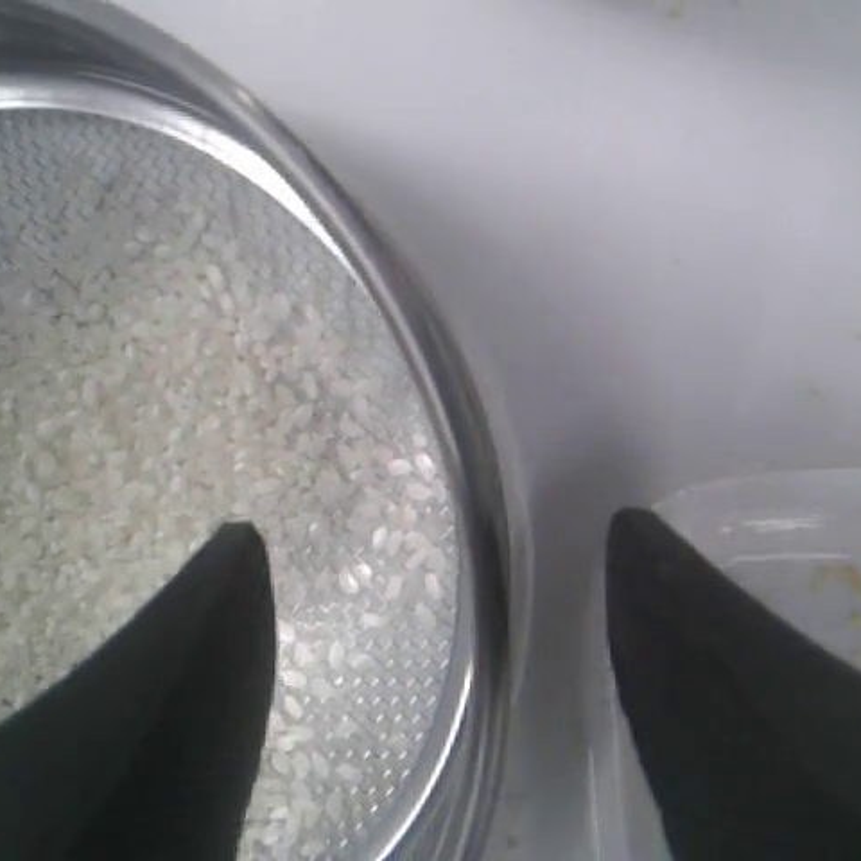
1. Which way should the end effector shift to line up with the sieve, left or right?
Going by the photo, left.
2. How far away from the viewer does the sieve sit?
About 17.2 cm.
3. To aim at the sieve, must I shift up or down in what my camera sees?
Up, in the camera frame.
